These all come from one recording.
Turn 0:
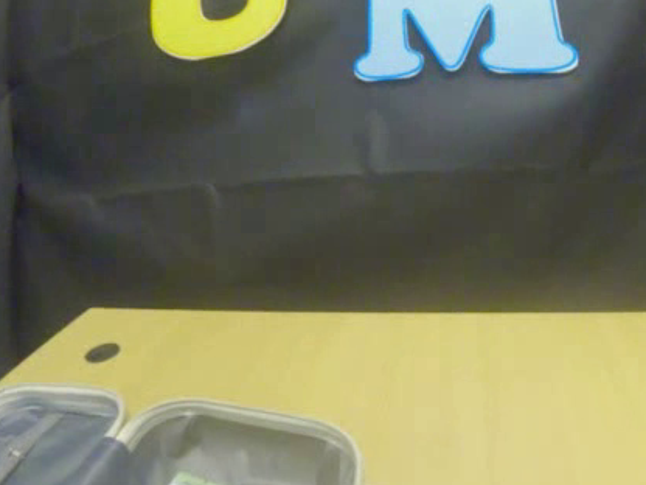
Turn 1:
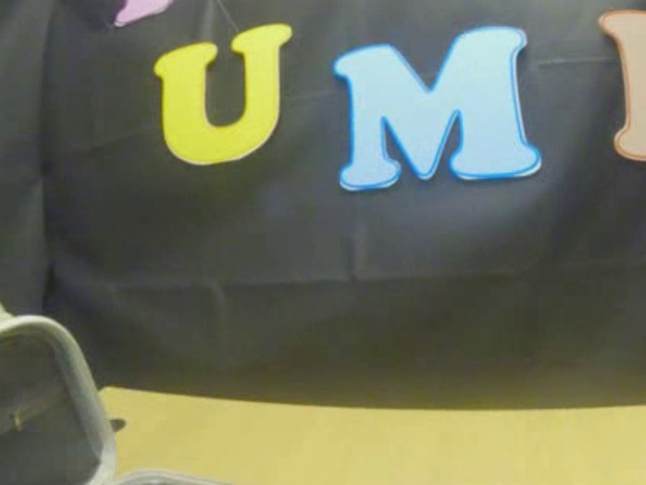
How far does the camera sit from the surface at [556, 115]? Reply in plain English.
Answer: It's 701 mm away.
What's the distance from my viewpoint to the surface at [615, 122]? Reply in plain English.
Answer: Close to 665 mm.
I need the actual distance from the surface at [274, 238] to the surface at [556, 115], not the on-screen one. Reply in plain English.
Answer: The distance is about 538 mm.
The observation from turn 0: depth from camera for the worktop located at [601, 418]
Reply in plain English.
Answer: 392 mm from the camera.
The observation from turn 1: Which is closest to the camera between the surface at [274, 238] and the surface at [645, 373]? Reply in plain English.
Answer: Closer: the surface at [645, 373]
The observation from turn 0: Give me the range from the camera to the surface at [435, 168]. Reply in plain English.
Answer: Depth: 735 mm.
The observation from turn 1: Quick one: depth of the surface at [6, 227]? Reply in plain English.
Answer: Looks like 1049 mm.
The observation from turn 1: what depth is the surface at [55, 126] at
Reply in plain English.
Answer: The camera is 1121 mm from the surface at [55, 126].
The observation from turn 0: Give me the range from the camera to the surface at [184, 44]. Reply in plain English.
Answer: 805 mm or so.
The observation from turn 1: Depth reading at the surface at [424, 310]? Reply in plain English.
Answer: The camera is 792 mm from the surface at [424, 310].
